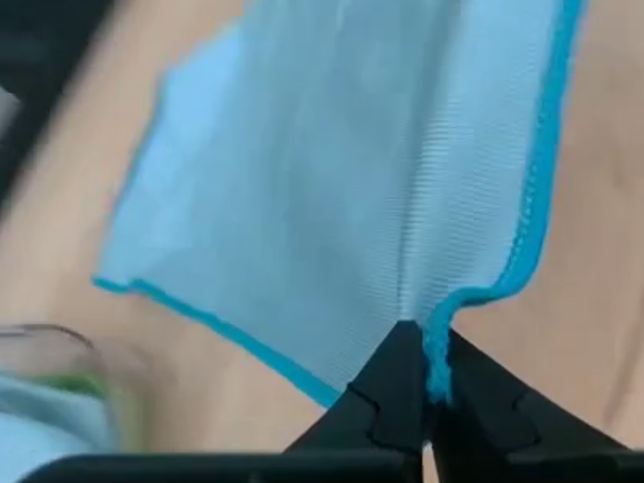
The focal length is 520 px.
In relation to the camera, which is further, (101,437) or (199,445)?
(199,445)

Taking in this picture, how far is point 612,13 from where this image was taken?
1.453 feet

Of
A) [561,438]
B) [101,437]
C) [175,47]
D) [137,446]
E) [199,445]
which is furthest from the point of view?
[175,47]

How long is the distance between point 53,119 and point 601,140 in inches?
17.52

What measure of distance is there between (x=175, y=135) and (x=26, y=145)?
11.3cm

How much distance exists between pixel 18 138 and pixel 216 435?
0.876 ft

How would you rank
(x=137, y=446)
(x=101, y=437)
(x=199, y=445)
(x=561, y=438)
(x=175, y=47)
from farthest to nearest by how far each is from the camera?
(x=175, y=47) → (x=199, y=445) → (x=137, y=446) → (x=101, y=437) → (x=561, y=438)

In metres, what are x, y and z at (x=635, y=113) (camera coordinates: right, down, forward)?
(0.271, -0.112, 0.427)

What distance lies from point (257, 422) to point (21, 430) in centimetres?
15.3

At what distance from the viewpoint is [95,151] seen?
428mm

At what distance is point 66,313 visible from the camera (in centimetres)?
40.6

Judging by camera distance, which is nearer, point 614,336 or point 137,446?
point 137,446

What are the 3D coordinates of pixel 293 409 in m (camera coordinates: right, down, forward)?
(-0.021, 0.127, 0.390)

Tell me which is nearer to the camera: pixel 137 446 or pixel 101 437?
pixel 101 437

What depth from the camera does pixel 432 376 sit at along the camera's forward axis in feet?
0.276

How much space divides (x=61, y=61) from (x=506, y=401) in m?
0.452

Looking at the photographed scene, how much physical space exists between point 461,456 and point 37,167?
0.434m

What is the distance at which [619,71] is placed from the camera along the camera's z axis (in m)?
0.434

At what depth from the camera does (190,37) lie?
445 mm

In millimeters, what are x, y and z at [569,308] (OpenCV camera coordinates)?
(199, 54, 399)

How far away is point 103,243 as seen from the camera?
16.33 inches

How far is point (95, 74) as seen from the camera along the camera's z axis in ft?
1.442

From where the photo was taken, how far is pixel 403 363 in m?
0.082
